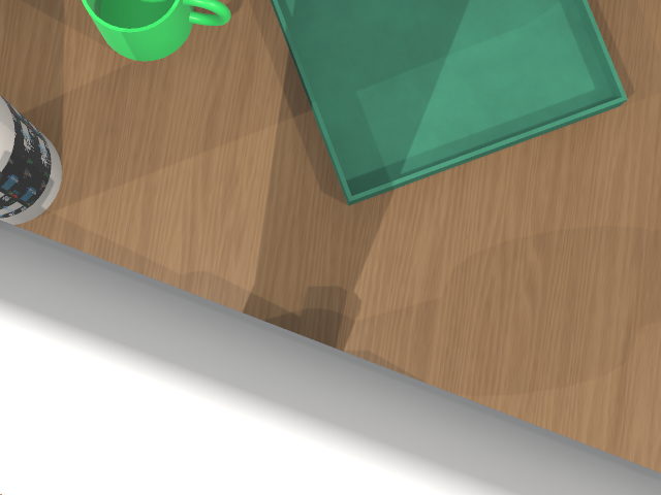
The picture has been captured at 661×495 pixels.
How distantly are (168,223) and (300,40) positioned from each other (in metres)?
0.194

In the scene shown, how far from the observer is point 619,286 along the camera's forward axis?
96.9 centimetres

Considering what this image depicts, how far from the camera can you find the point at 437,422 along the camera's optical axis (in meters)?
0.261

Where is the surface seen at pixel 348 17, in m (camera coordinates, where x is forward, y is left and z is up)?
(0.990, -0.016, 0.200)

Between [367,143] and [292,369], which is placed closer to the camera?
[292,369]

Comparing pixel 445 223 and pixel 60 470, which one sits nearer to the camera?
pixel 60 470

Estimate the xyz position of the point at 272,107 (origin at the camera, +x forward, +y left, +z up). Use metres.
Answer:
(0.982, 0.050, 0.121)

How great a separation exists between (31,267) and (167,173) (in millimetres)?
729

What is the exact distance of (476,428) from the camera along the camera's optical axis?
26.5cm

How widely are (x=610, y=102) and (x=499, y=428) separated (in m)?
0.741

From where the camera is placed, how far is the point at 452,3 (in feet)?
3.256

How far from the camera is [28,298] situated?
24.7 centimetres

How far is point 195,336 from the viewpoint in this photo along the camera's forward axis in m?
0.254

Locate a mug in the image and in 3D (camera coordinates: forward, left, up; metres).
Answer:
(156, 34), at (0.923, 0.141, 0.173)

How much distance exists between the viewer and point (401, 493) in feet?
0.819

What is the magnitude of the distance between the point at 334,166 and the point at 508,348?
0.213m

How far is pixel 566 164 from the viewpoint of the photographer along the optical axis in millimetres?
981
